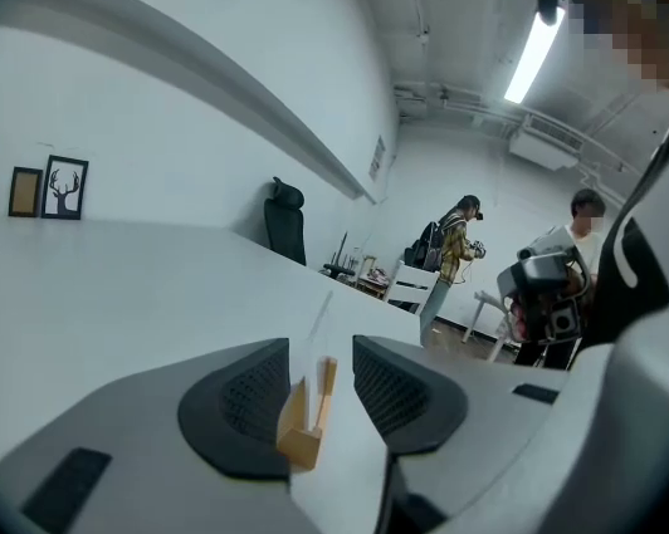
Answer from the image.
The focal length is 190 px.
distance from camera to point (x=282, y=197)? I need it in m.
1.01 meters

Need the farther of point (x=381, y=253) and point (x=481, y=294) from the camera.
Point (x=381, y=253)

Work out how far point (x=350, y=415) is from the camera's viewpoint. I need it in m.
0.20 meters

